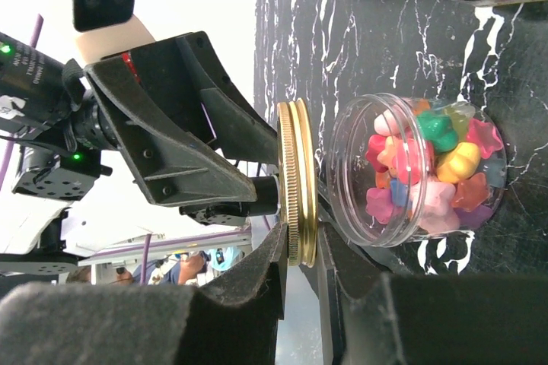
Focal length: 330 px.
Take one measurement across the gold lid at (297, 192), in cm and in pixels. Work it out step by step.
Actual size ≈ 7.0 cm
Endpoints: (294, 102), (301, 262)
Apparent size = √((301 - 294)² + (262 - 102)²) = 160 px
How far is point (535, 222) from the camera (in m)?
0.15
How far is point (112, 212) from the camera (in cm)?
46.9
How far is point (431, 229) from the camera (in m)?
0.17
